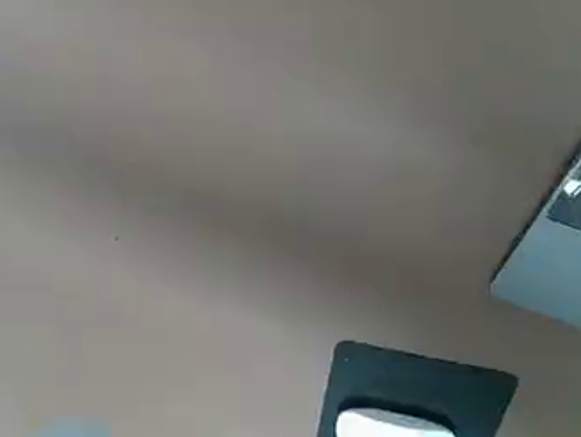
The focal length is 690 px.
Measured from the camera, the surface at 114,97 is five hundred forty-six millimetres away.
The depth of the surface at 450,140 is five hundred twenty-five millimetres.
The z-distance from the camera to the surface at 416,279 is six hundred one millimetres.
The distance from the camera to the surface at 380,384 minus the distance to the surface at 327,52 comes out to one hundred seventy-three millimetres.
